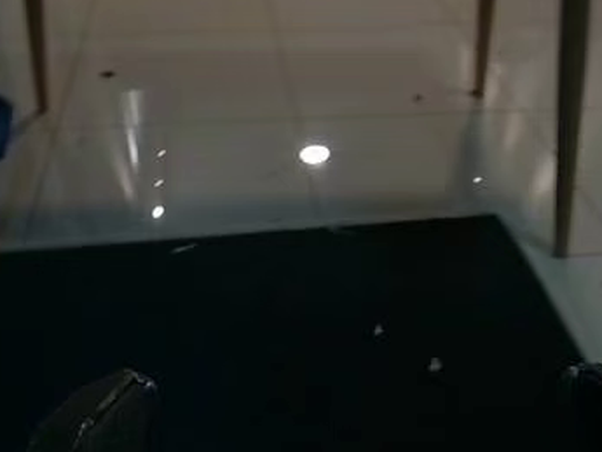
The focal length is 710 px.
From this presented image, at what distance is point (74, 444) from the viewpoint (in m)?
0.082

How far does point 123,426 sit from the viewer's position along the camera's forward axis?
0.313 ft

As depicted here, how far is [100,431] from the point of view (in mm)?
87

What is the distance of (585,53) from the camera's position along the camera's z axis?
1135 mm

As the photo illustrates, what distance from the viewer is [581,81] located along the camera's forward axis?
1.159 meters
